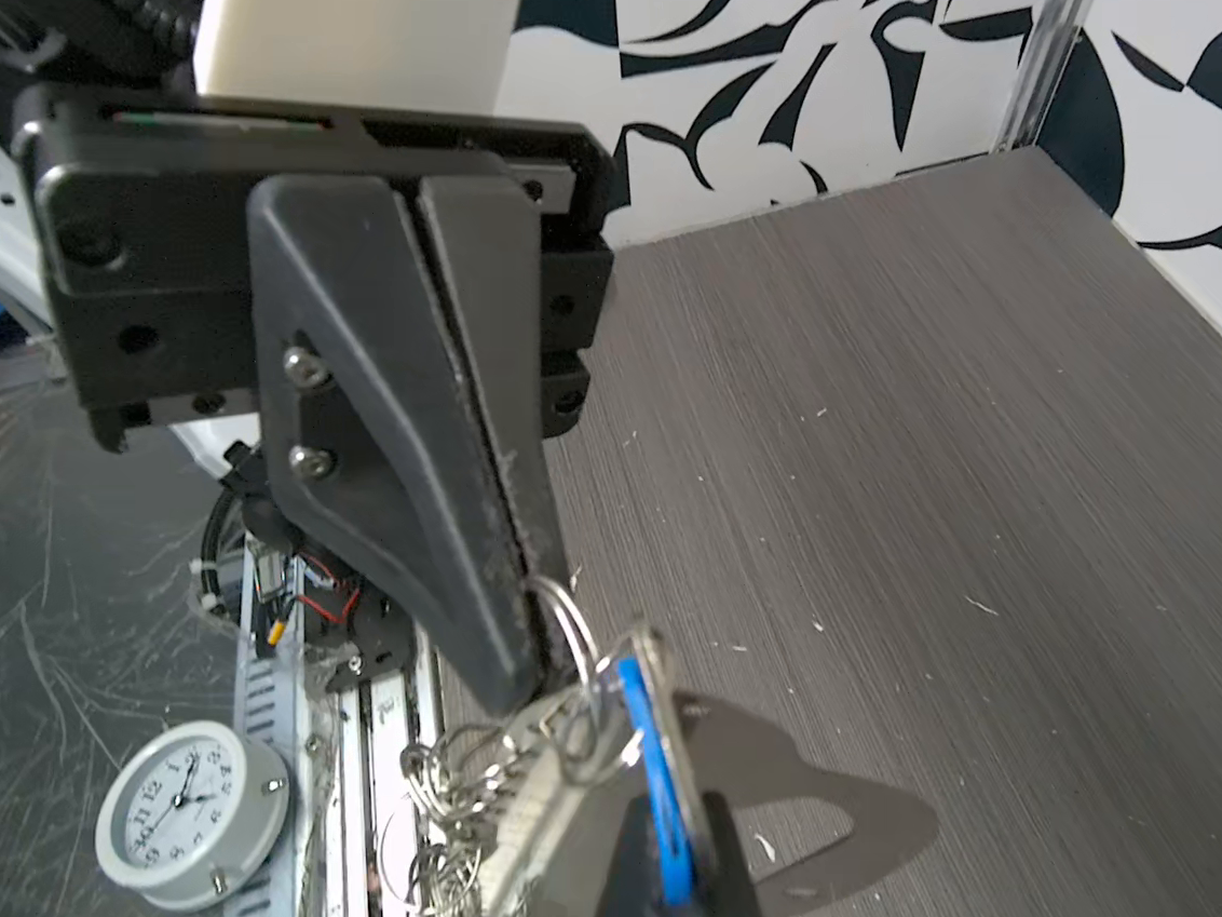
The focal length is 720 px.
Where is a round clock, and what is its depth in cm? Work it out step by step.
Position in the image: (193, 814)
Opposite edges: (118, 775), (266, 854)
Apparent size = √((266 - 118)² + (854 - 775)²) = 168 px
True size ≈ 9.4 cm
Depth = focal length · true size / apparent size = 720 · 9.4 / 168 = 40.3 cm
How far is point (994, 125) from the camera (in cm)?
86.0
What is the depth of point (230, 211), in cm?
11.5
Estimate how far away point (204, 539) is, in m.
0.539
